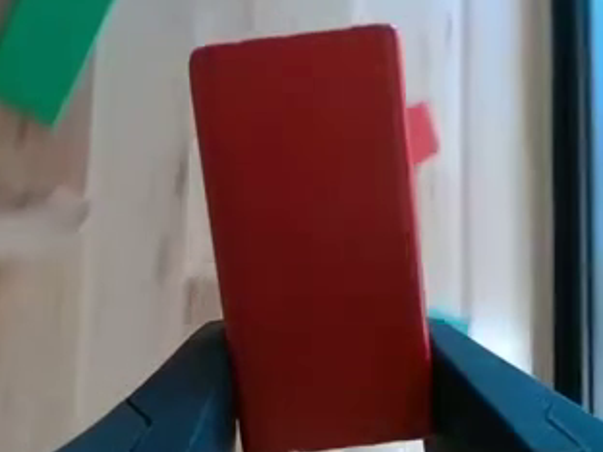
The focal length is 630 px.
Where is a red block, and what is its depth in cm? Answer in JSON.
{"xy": [314, 236], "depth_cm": 8.8}
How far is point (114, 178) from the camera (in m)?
0.249
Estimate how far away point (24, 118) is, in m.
0.229
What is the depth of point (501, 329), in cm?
39.3
